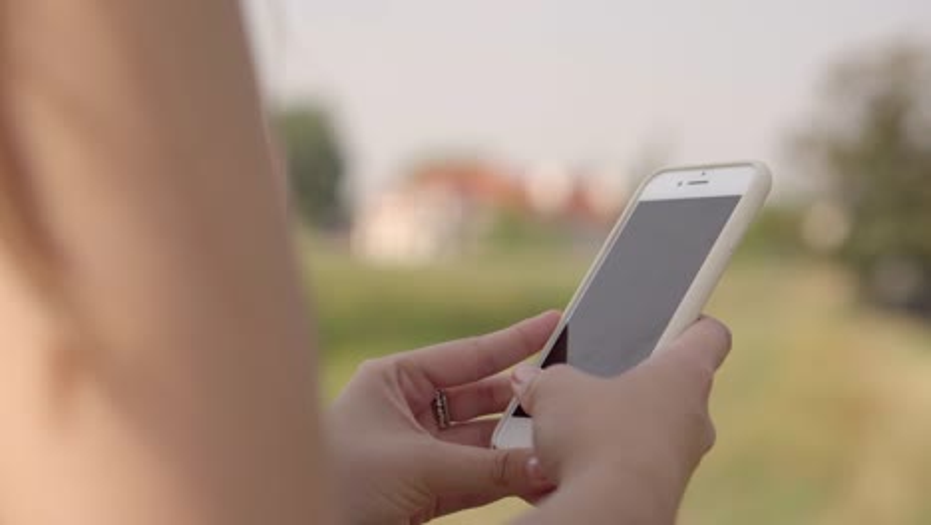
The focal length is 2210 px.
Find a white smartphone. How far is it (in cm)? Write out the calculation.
Location: (651, 273)
Edges: (500, 446), (748, 162)
Span in the image = sqrt((748 - 500)**2 + (446 - 162)**2) = 377 px
Real span ~ 14.3 cm
Distance = focal length * real span / span in the image = 2210 * 14.3 / 377 = 83.8 cm
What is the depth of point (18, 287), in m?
0.588
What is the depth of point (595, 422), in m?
0.697
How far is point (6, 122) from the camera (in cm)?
57.6
